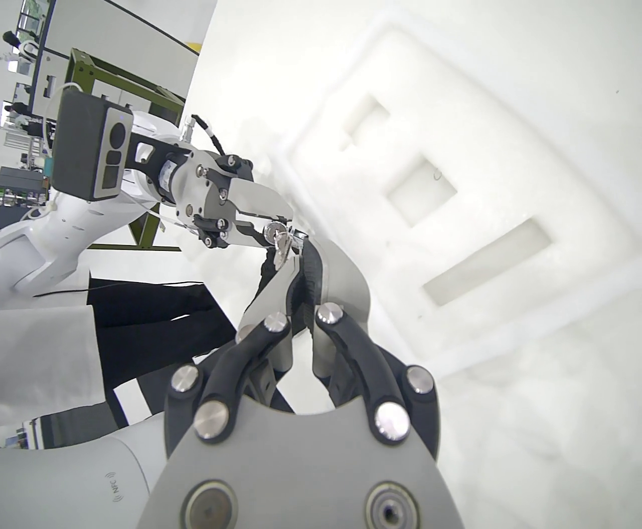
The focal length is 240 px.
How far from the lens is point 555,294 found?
151mm

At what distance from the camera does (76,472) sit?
0.26m

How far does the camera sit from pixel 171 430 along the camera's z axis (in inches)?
2.27

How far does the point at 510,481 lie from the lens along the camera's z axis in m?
0.19

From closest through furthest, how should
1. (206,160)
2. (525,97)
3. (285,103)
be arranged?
(525,97) → (206,160) → (285,103)

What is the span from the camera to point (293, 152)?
0.956 ft

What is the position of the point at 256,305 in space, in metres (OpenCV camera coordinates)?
(-0.022, 0.021, 0.096)

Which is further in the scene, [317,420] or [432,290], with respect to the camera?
[432,290]

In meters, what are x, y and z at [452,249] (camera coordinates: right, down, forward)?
(0.117, -0.004, 0.195)

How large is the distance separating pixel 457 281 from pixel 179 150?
300 millimetres

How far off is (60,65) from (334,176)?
5.441ft

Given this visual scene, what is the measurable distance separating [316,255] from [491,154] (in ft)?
0.56

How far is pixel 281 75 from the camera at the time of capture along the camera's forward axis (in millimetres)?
338

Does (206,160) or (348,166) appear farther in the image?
(348,166)

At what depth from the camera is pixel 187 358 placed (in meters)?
0.73

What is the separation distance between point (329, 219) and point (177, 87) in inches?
59.54

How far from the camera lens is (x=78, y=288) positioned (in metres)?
0.56

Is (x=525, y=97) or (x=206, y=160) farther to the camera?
(x=206, y=160)

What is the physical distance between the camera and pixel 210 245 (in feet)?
0.74

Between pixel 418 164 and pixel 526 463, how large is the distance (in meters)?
0.29

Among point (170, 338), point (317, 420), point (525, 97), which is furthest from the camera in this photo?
point (170, 338)

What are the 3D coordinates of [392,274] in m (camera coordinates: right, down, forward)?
(0.076, 0.020, 0.226)

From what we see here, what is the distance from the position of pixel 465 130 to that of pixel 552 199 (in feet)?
0.27
